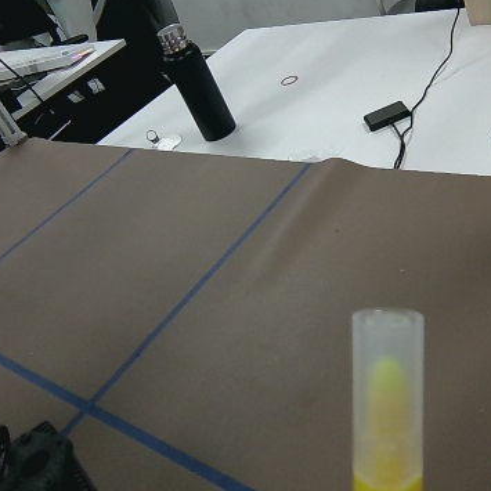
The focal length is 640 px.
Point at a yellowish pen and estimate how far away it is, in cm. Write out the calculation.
Location: (387, 428)
Edges: (353, 417), (422, 417)
Apparent size = 422 - 353 = 69 px
Actual size ≈ 1.6 cm
Depth = focal length · actual size / apparent size = 640 · 1.6 / 69 = 14.8 cm
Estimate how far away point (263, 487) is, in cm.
48.6
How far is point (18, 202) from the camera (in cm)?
108.1
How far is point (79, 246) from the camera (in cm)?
88.9
